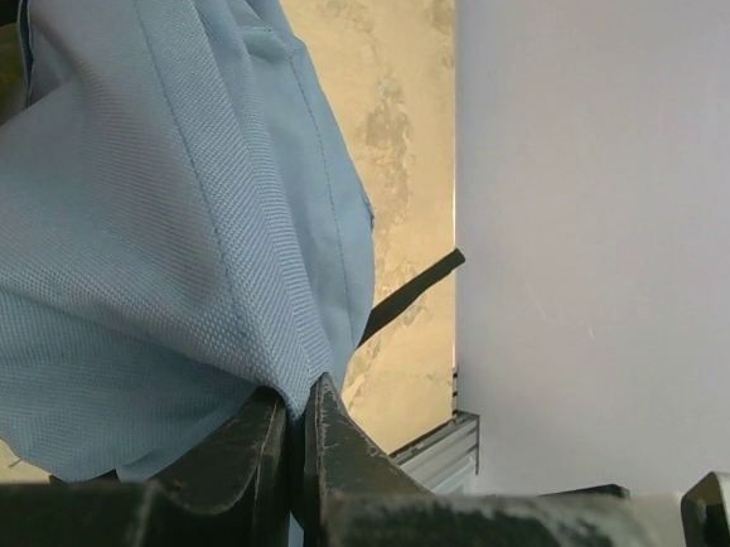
How far away does pixel (448, 97) sit from the point where this was shot (centimetres)? 74.5 cm
Would you say pixel (712, 88) or pixel (37, 454) is farther from the camera? pixel (712, 88)
Tell me how far into the scene pixel (143, 203) sits, measured from the camera. Give it in centimetres. 14.0 cm
depth of pixel (545, 296) relative to pixel (35, 378), how much more
Give it in centimetres. 60.5 cm
Please estimate how far pixel (712, 88) lies from pixel (35, 378). Give it in centimetres. 68.9 cm
